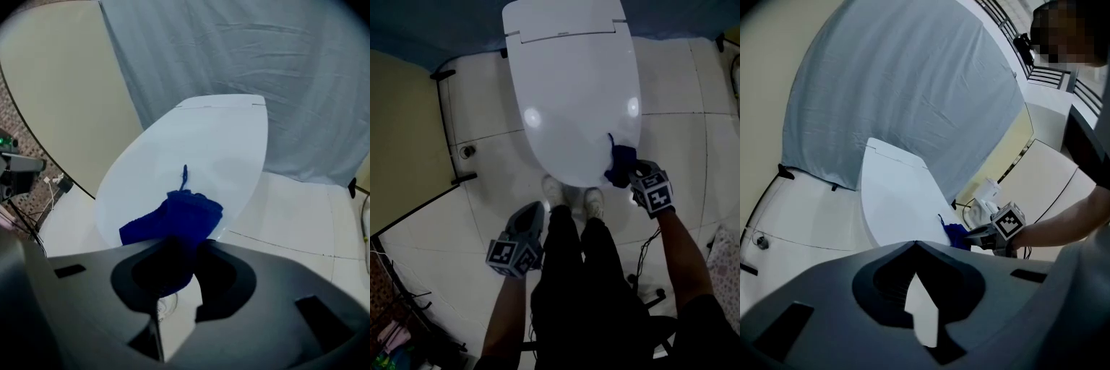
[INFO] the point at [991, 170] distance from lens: 64 in
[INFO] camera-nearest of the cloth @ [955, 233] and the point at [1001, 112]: the cloth @ [955, 233]
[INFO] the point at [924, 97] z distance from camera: 24 in
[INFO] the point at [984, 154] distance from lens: 49 in
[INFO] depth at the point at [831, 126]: 21 in
